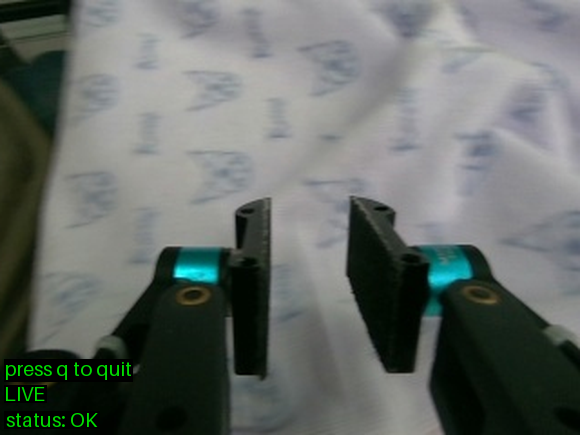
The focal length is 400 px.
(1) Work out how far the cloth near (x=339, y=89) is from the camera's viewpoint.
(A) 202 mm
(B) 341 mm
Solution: (A)
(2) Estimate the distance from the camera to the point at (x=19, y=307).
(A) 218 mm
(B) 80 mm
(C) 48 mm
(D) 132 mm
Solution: (A)
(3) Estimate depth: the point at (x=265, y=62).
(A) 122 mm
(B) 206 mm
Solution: (B)
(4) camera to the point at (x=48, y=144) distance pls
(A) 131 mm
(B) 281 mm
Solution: (B)
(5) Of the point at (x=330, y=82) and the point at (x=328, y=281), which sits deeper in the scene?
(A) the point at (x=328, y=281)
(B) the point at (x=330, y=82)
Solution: (B)
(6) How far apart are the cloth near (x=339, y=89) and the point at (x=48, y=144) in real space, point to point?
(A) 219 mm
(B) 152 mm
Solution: (A)
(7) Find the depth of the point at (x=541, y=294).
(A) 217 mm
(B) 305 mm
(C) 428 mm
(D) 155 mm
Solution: (D)
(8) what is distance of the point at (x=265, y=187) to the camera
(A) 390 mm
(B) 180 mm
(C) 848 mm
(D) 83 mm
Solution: (B)
